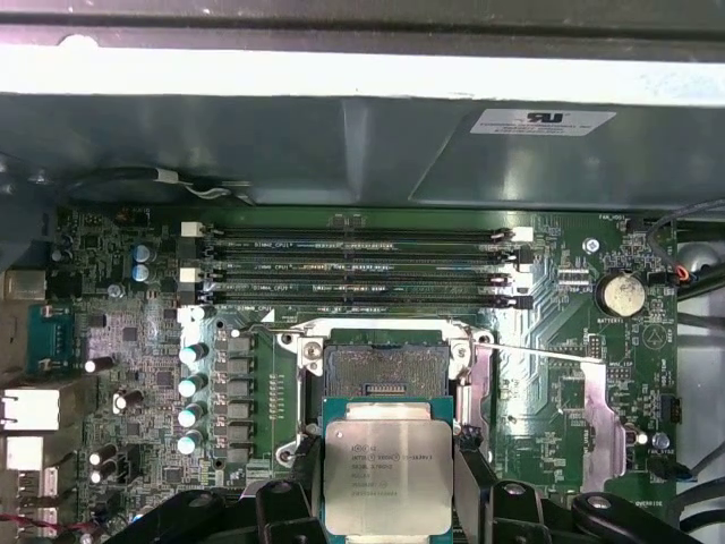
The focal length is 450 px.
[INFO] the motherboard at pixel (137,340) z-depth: 8.4 inches.
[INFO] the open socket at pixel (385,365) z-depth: 8.4 inches.
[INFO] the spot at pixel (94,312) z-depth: 8.4 inches.
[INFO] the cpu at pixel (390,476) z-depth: 5.9 inches.
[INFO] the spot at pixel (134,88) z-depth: 2.6 inches.
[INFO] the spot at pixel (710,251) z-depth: 9.3 inches.
